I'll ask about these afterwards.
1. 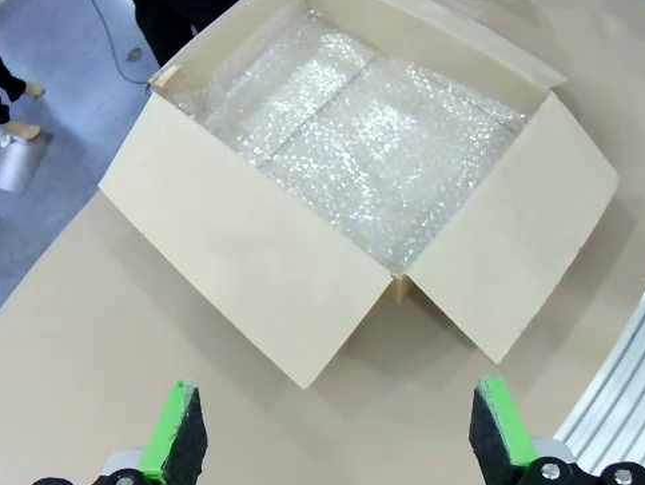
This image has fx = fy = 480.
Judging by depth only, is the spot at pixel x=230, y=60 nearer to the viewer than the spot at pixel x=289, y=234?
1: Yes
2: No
2: No
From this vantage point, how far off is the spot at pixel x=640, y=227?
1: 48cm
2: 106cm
1: 48cm
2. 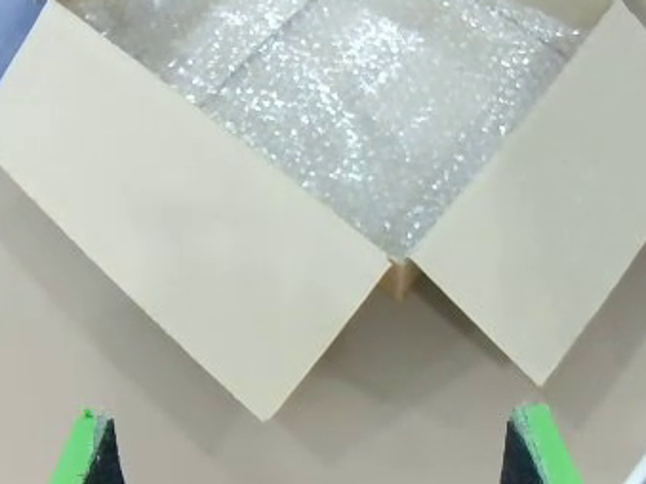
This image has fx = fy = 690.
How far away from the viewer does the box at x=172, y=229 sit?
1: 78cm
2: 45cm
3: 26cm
2: 45cm
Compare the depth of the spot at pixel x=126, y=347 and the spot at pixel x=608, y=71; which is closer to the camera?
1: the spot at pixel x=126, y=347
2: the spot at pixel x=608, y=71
2: the spot at pixel x=608, y=71
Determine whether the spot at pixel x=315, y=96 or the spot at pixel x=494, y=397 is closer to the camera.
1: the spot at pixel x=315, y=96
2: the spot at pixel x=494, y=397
2: the spot at pixel x=494, y=397
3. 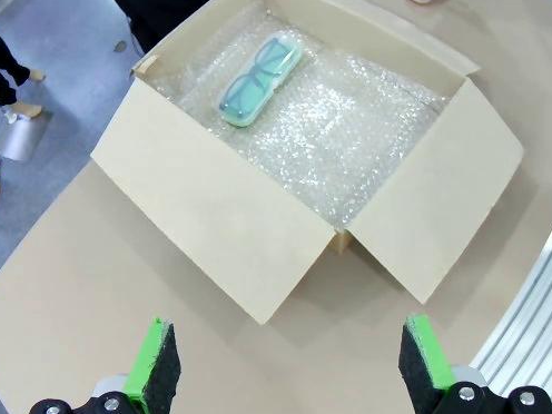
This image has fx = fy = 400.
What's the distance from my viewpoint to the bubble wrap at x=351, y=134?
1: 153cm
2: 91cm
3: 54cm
3: 54cm
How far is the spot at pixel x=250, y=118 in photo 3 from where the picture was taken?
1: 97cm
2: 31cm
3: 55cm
3: 55cm
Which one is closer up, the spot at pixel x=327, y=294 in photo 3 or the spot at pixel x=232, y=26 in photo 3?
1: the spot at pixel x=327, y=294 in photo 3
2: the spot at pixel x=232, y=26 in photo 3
1: the spot at pixel x=327, y=294 in photo 3
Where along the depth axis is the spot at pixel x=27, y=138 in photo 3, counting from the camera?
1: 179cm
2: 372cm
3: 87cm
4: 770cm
1: 179cm
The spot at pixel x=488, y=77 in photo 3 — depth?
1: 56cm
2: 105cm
1: 56cm
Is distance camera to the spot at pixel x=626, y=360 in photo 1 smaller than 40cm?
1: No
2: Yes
1: No
